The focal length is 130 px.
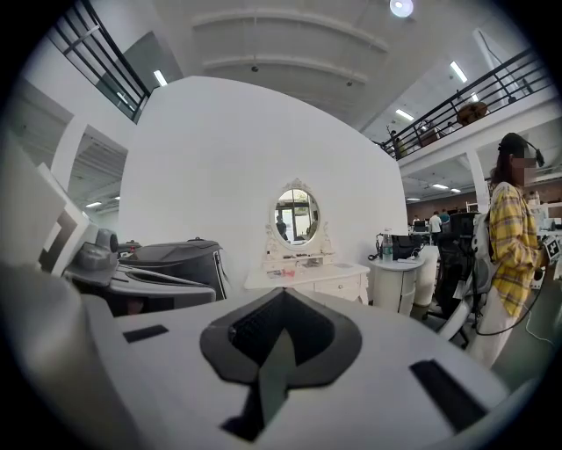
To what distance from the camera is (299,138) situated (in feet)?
4.287

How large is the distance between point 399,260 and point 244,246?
142.6cm

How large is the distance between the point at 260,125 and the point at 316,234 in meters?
1.294

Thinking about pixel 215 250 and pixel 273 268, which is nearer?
pixel 215 250

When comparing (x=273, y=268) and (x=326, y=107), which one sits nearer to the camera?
(x=273, y=268)

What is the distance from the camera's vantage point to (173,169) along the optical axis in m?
0.998

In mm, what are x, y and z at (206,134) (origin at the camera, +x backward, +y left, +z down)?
(-1077, 779, -918)

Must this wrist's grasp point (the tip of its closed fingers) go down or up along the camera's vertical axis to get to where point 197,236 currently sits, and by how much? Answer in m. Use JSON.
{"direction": "down", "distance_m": 0.052}

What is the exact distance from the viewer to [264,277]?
951 millimetres

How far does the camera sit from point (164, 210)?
3.229 ft

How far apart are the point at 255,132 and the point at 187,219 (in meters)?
1.083

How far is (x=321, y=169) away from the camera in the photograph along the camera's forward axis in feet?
4.398

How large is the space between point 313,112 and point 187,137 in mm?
1493

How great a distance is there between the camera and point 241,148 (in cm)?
116.5

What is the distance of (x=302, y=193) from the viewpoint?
130.9 centimetres

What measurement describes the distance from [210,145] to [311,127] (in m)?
1.131

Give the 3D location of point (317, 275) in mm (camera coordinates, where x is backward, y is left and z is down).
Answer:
(-942, -249, 376)

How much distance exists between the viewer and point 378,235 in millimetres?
1165

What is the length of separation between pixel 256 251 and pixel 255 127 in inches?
50.25

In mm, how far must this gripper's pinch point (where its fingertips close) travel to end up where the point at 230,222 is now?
1132

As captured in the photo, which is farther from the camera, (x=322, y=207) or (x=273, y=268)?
(x=322, y=207)

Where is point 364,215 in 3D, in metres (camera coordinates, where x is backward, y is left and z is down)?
(-1.431, -0.954, -0.110)

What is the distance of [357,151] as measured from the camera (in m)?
1.465

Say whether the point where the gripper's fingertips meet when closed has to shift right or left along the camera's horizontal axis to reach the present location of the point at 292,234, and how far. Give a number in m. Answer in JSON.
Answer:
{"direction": "right", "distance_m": 0.092}

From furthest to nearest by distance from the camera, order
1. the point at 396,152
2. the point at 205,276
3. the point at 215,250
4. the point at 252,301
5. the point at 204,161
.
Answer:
the point at 396,152, the point at 204,161, the point at 215,250, the point at 205,276, the point at 252,301

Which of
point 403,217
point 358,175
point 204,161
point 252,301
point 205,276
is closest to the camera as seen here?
point 252,301

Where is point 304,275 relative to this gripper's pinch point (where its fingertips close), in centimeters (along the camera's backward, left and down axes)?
(-85.7, -15.9, 32.8)
